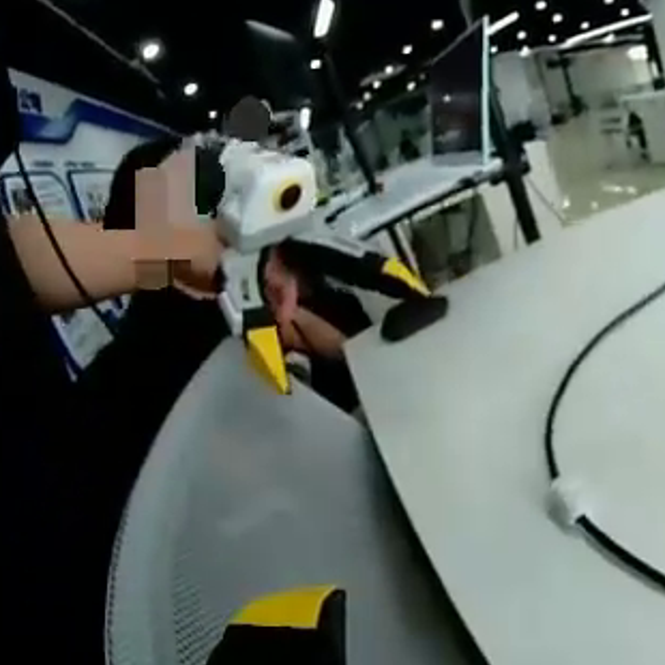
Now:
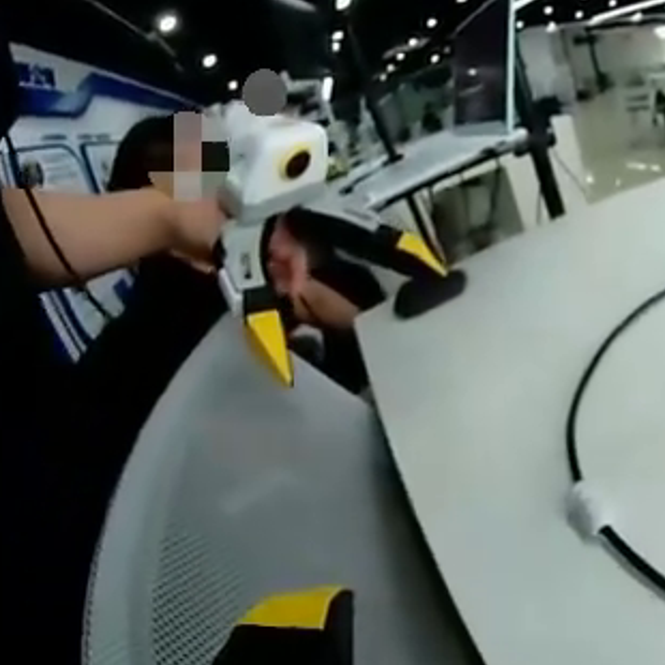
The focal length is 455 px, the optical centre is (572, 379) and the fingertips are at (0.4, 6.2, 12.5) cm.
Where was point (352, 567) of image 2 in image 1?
[353, 571]
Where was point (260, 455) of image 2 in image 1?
[263, 469]
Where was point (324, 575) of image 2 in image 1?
[323, 579]
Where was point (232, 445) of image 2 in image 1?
[237, 459]
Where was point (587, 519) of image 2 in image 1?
[564, 511]
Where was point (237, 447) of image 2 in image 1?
[241, 461]
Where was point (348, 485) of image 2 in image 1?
[345, 497]
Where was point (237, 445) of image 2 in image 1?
[241, 459]
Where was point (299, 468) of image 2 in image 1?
[299, 481]
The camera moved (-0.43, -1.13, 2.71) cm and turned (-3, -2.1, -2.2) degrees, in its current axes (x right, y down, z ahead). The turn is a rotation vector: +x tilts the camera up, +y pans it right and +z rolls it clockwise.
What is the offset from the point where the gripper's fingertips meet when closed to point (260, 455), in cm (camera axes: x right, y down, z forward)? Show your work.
Match in image 1: (263, 469)
Lens distortion: too large to triangulate
Estimated depth ≈ 25.6 cm
Right of the camera ≈ -21.4 cm
Down from the camera ≈ 5.3 cm
Offset = (right, down, depth) − fingertips = (-21.4, 5.3, 25.6) − (0.4, 6.2, 12.5) = (-21.8, -0.9, 13.1) cm
Between the fingers? no
